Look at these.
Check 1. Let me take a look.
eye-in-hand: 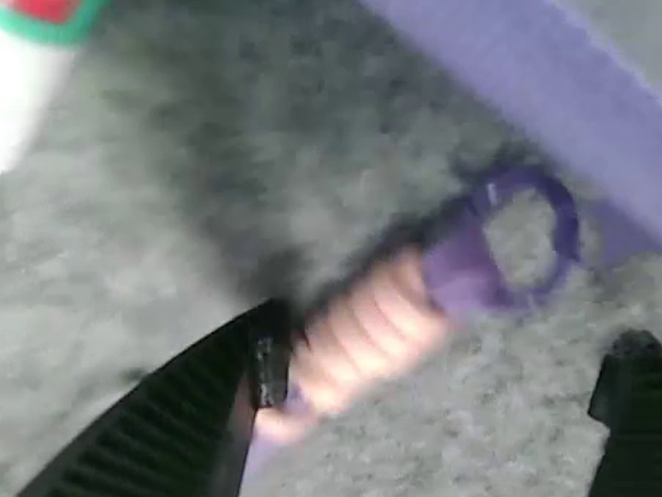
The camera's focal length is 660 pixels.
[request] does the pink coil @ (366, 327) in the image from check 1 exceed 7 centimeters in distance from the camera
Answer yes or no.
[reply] yes
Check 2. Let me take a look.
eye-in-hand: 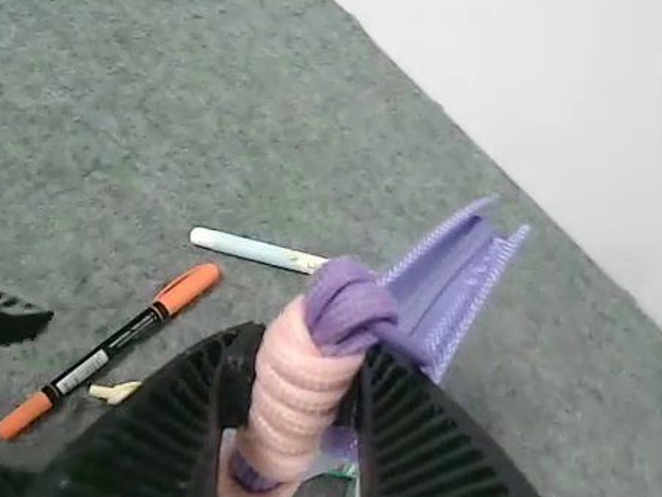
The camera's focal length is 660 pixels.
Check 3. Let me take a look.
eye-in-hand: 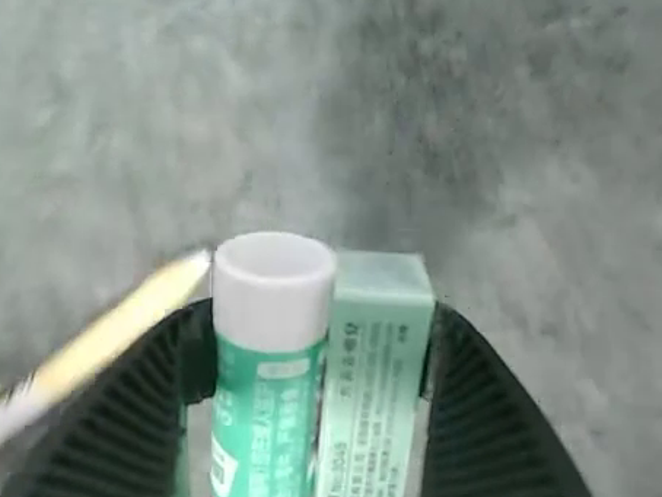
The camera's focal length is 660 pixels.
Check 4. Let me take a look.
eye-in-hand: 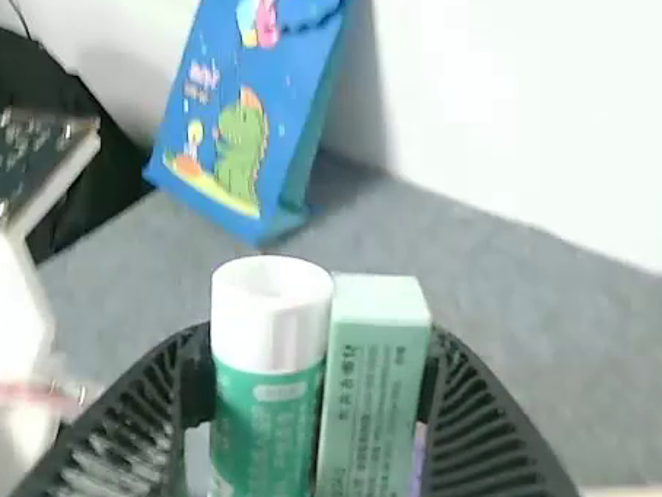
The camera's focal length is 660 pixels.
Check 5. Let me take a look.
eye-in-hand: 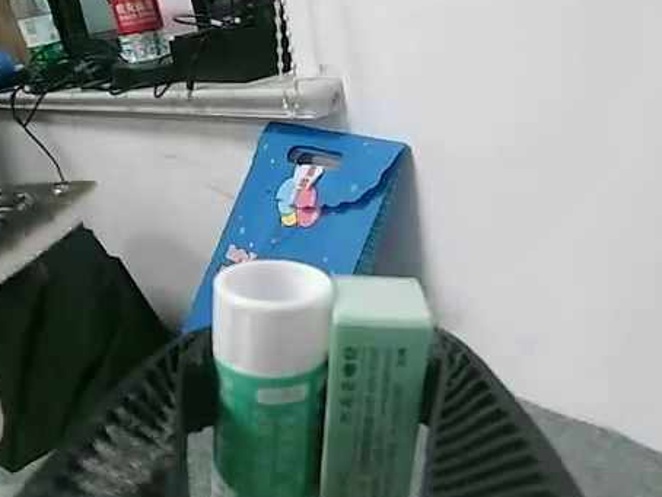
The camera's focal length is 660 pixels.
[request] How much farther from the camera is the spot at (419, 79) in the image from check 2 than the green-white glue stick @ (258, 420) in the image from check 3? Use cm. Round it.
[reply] 42 centimeters
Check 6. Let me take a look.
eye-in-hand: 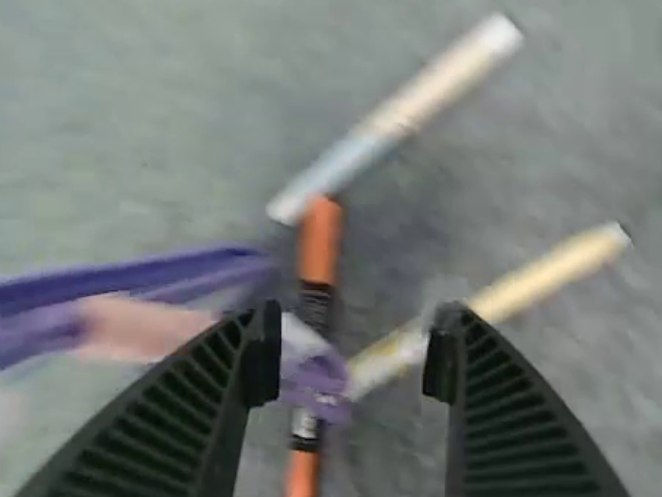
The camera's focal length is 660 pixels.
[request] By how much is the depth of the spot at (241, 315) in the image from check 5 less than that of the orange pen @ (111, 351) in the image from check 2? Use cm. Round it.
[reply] 24 centimeters
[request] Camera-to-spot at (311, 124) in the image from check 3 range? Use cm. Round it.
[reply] ~18 centimeters
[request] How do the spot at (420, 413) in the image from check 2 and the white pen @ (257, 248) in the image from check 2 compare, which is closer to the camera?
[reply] the spot at (420, 413) in the image from check 2
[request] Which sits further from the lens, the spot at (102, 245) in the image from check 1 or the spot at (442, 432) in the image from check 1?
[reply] the spot at (442, 432) in the image from check 1
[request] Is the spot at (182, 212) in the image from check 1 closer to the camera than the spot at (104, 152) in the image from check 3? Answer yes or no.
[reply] yes
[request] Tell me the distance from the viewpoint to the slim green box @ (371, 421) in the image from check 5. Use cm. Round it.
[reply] ~12 centimeters
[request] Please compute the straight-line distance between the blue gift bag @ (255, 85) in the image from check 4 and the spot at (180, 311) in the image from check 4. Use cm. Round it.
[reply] ~22 centimeters
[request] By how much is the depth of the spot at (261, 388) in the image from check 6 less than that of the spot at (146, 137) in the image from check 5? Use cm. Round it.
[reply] 83 centimeters
